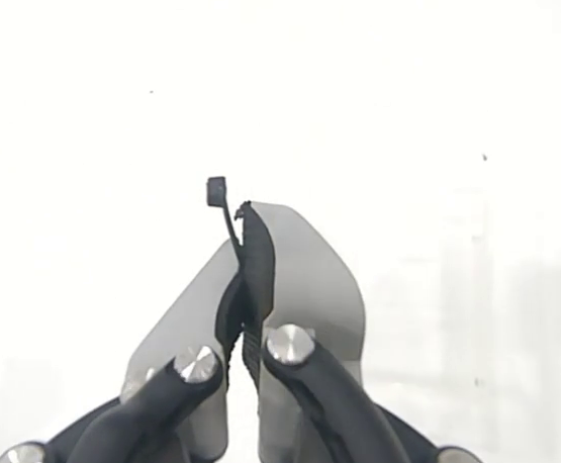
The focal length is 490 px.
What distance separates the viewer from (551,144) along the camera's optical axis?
0.245 meters

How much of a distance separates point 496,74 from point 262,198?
14.9 centimetres

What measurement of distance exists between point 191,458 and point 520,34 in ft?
0.918

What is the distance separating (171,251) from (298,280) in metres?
0.221

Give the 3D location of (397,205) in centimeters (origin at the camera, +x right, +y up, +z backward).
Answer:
(6.7, 1.4, -26.3)

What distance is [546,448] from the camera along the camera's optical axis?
0.209m

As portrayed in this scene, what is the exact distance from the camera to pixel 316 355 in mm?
85

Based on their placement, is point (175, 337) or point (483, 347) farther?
point (483, 347)

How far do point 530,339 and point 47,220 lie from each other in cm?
33.9

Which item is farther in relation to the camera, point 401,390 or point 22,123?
point 22,123

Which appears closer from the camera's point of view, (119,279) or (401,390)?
(401,390)

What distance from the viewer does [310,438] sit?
0.255 feet

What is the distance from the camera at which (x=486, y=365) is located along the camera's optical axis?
0.226 meters

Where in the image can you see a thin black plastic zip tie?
(220, 200)

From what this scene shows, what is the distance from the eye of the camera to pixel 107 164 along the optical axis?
349mm

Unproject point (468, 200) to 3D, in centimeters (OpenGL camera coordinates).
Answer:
(10.0, 1.5, -25.1)

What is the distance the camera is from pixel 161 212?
0.319m

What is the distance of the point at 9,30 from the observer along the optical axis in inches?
17.60
